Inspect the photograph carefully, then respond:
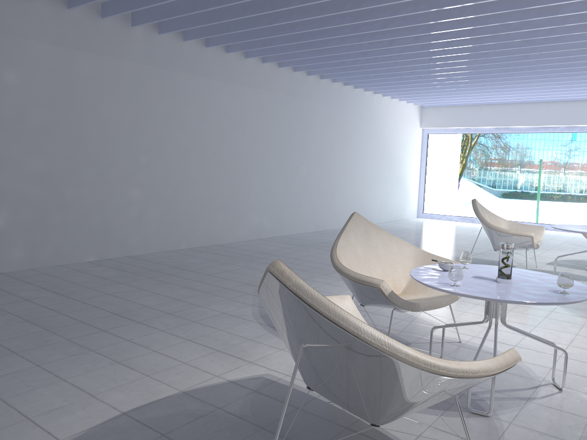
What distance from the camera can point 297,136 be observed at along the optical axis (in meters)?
7.80

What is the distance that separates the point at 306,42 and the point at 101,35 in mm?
2341

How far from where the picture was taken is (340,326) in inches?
57.6

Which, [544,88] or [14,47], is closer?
[14,47]

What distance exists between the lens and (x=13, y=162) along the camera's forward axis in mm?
4573

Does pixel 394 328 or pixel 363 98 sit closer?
pixel 394 328

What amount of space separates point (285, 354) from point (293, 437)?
879 millimetres

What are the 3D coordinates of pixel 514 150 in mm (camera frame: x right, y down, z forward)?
(5100, -1594, 11732)

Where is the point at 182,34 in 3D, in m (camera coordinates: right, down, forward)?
(-1.30, -2.16, 5.91)

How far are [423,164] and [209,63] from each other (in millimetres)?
6487

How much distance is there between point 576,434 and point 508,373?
619mm

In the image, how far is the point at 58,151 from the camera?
4.89 metres

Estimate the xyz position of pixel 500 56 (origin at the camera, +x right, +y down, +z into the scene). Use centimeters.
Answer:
(248, -197, 611)

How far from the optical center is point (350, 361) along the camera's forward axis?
153 centimetres

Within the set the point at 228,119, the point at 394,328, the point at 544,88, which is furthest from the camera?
the point at 544,88

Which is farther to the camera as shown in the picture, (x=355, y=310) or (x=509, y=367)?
(x=355, y=310)

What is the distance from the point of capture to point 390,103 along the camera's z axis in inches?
396

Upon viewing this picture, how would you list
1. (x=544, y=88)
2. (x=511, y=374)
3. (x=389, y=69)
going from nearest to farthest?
(x=511, y=374)
(x=389, y=69)
(x=544, y=88)

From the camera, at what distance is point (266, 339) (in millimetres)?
3074

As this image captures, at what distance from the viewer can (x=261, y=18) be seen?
5.19m

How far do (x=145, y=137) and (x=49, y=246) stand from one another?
1560 mm

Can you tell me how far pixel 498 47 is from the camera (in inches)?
228

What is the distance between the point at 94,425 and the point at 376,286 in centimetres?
146
